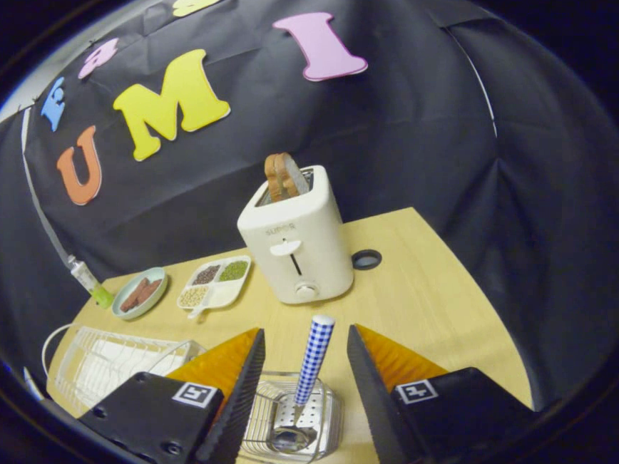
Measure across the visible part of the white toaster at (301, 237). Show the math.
Actual span: about 11.4 cm
Endpoints: (252, 254), (340, 225)
Apparent span = sqrt((340 - 252)^2 + (254 - 225)^2) = 93 px
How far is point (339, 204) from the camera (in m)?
0.578
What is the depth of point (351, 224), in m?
0.491
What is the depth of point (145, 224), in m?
0.611
